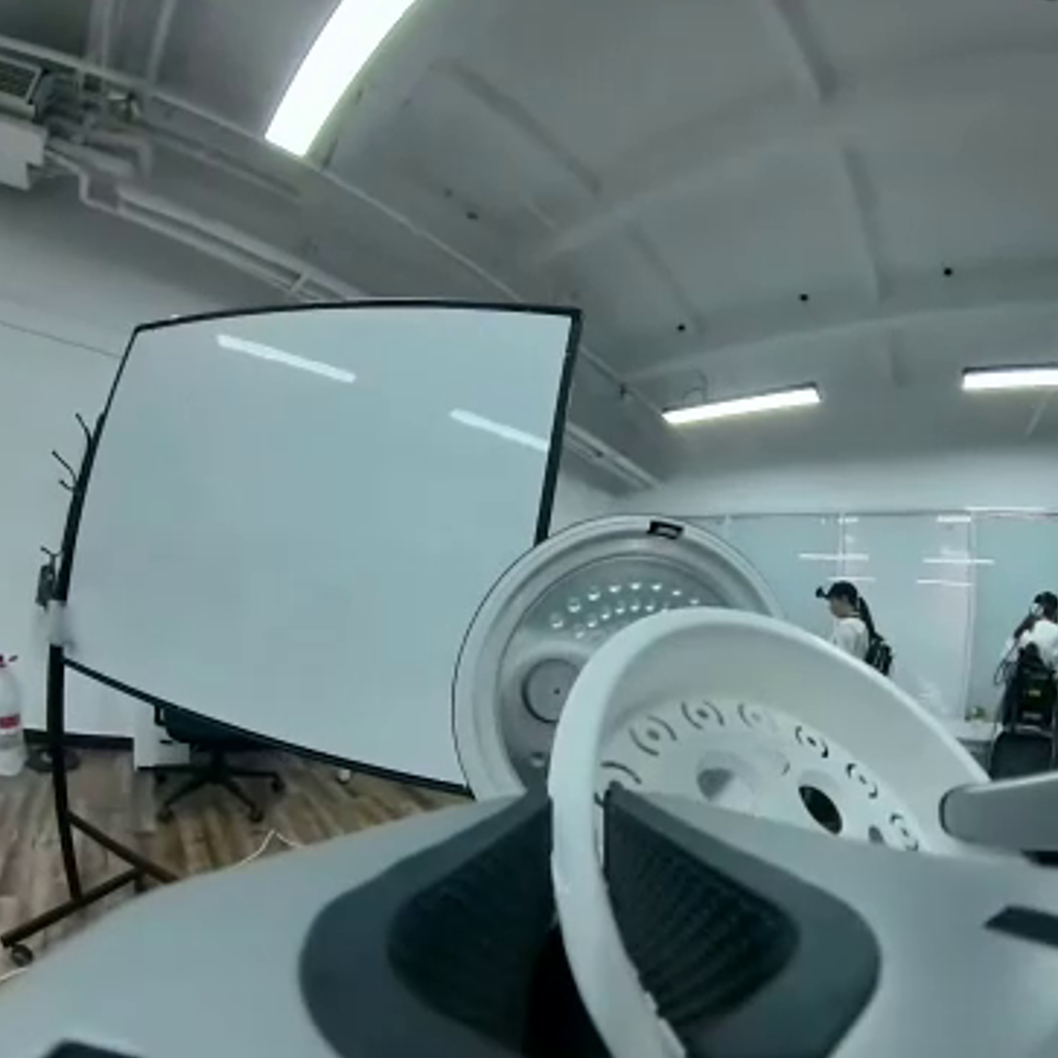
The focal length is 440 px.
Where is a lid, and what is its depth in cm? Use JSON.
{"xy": [578, 631], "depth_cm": 30.5}
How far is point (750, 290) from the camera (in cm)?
287.3
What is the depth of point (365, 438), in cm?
73.1
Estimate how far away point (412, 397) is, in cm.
73.7
